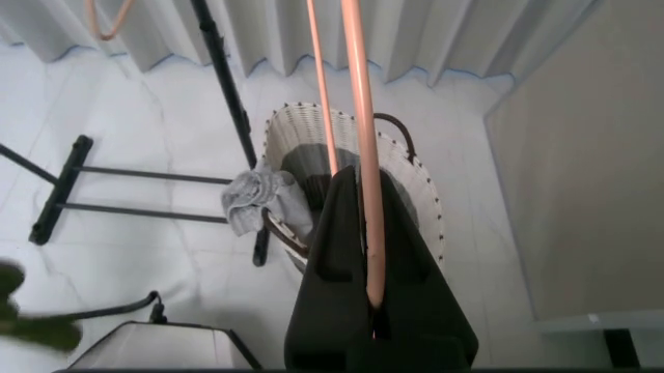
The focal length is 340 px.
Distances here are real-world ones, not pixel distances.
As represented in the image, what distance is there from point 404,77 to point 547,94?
0.551 metres

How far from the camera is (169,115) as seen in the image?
1.310 meters

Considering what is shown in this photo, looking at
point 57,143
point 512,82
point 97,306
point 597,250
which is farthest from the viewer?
point 512,82

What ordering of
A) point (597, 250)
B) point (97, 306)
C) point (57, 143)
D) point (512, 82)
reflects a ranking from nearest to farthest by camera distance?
point (597, 250), point (97, 306), point (57, 143), point (512, 82)

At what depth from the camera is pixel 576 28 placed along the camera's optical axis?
3.160ft

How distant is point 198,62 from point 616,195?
148.1 centimetres

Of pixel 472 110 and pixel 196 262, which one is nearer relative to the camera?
pixel 196 262

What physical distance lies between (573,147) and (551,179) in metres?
0.115

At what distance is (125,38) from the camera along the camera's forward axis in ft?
4.106

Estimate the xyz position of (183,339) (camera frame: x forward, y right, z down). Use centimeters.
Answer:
(72.6, -31.7, 33.3)

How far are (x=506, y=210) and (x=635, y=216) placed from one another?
437 millimetres

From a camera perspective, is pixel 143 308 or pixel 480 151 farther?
pixel 480 151

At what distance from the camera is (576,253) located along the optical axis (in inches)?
35.53

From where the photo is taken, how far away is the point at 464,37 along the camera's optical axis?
1239mm

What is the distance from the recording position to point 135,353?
0.714 metres

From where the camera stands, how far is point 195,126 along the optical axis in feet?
4.244

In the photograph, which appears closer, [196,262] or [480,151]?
[196,262]

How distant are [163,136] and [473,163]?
3.888ft

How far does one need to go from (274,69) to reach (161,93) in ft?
1.538

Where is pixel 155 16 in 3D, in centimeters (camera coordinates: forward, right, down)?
(124.5, -65.0, -64.5)

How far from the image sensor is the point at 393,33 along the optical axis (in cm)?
119.5

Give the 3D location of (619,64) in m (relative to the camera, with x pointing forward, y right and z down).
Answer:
(0.820, 0.729, -0.307)

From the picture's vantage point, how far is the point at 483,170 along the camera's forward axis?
49.44 inches
